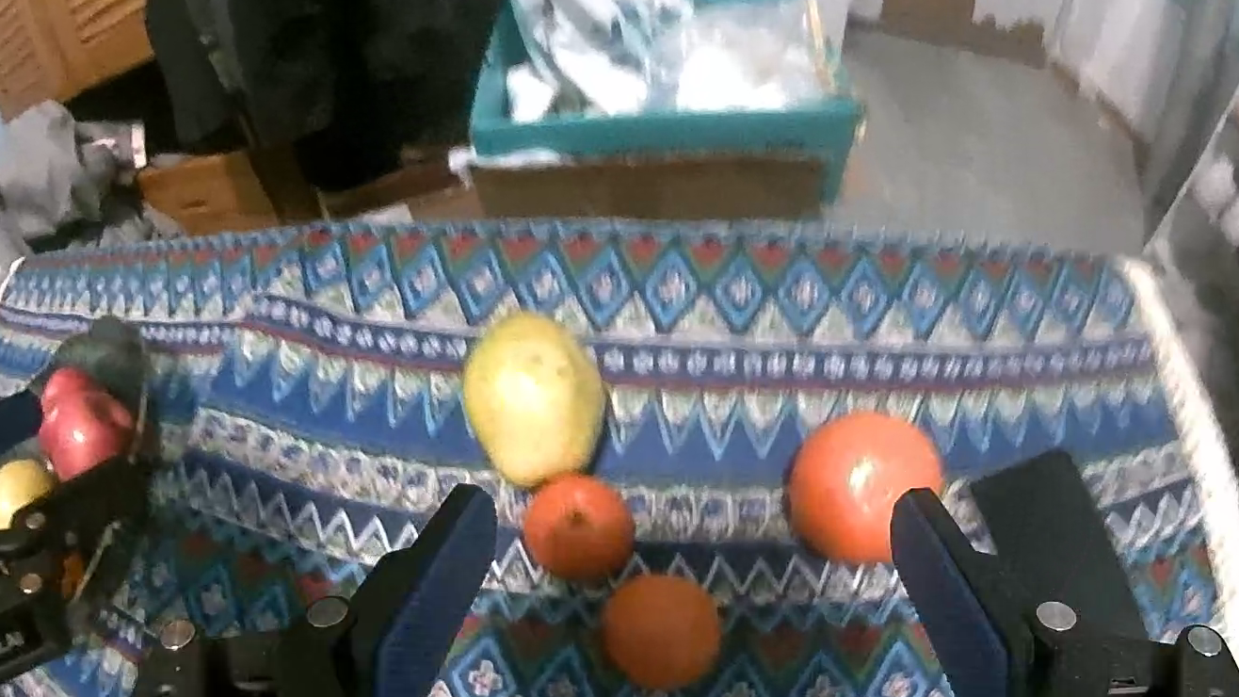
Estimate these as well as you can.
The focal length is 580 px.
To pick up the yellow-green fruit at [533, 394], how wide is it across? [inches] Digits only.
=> 2.4
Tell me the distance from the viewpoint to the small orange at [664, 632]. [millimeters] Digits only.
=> 196
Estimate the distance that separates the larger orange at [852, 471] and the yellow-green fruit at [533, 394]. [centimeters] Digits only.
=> 13.2
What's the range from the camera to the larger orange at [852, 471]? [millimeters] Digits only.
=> 224
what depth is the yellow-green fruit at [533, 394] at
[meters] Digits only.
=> 0.228
